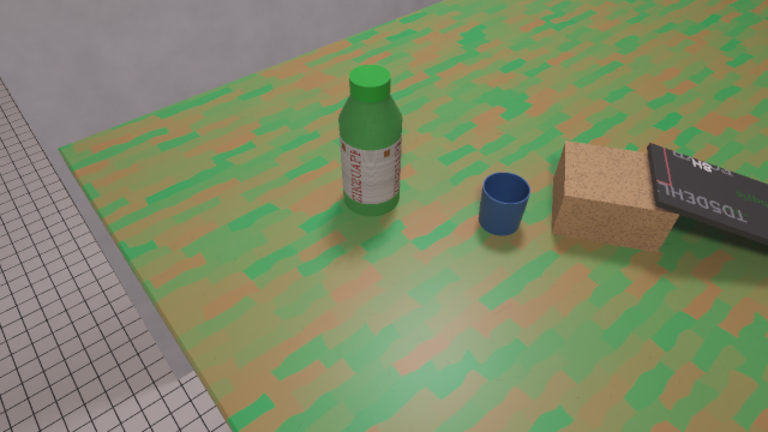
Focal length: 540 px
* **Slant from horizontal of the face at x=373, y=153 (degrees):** 90
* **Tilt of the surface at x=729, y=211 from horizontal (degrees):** 13
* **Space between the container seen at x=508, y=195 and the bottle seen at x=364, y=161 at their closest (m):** 0.07
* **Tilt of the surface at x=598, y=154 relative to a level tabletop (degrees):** 0
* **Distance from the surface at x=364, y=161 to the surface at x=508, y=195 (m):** 0.13
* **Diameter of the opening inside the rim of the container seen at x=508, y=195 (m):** 0.04
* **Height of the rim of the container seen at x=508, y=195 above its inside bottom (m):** 0.03
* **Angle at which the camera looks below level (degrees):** 46
